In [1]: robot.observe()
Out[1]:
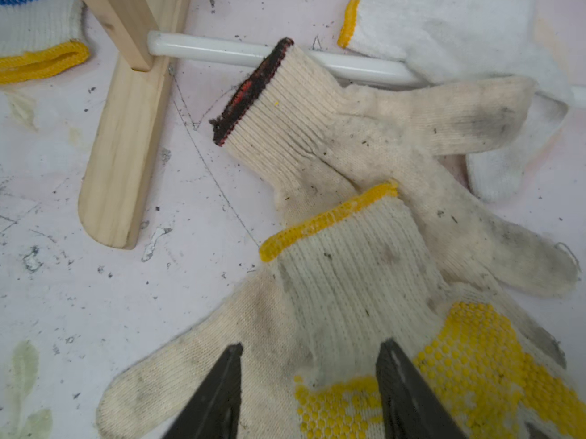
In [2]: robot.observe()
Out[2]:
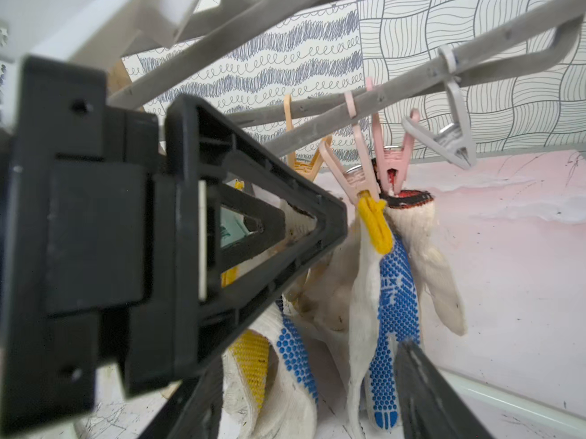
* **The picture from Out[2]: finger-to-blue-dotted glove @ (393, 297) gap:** 133 mm
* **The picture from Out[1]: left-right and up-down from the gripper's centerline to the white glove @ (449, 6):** right by 81 mm and up by 99 mm
